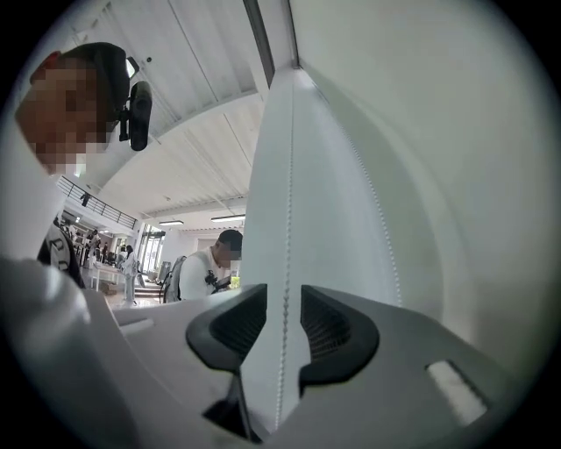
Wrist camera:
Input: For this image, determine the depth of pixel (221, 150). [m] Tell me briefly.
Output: Measured from the camera, pixel (221, 150) is 1.799 m away.
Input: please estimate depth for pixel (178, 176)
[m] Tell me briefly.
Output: The estimated depth of pixel (178, 176) from the camera is 2.244 m.
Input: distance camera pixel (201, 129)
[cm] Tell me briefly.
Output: Pixel (201, 129) appears at a camera distance of 142.3 cm.
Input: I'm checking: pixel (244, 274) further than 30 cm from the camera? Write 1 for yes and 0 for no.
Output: 0
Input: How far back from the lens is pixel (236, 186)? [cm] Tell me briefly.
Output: The z-distance from the camera to pixel (236, 186) is 265.9 cm.
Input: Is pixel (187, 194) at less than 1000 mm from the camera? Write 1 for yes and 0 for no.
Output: 0
